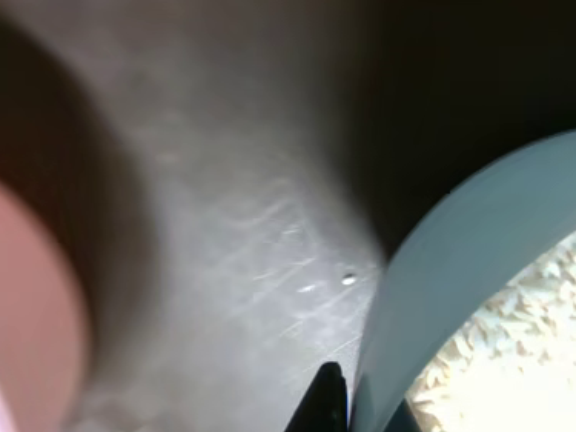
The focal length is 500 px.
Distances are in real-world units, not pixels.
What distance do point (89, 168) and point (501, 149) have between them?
3.94 inches

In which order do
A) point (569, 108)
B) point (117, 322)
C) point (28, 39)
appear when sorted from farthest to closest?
point (117, 322) > point (28, 39) > point (569, 108)

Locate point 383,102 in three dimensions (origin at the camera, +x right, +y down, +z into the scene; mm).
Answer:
(22, -25, 110)

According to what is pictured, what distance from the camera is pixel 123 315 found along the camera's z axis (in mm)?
144

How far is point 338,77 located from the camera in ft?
0.36

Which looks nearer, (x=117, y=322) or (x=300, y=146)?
(x=300, y=146)

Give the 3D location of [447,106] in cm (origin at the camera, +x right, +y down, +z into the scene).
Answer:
(3.6, -2.4, 10.8)

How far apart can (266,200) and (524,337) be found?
6.7cm

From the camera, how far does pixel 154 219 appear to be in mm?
132

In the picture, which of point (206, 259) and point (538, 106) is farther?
point (206, 259)

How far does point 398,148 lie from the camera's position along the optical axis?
11.3 centimetres

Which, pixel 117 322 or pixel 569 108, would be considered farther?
pixel 117 322

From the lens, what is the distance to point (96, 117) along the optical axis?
0.13m

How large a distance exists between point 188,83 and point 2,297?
0.06 m

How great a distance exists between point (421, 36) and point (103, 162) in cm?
8.2

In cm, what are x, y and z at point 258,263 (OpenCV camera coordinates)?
(-0.7, 1.2, 13.0)

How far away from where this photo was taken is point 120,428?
159 mm

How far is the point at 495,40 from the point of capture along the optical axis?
0.10m

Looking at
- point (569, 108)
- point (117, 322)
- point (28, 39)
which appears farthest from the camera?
point (117, 322)

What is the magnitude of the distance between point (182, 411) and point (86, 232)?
0.195 ft

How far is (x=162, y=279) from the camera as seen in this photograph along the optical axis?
13.8 centimetres

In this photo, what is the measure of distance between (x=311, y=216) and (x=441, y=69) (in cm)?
4.5

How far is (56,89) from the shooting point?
126mm
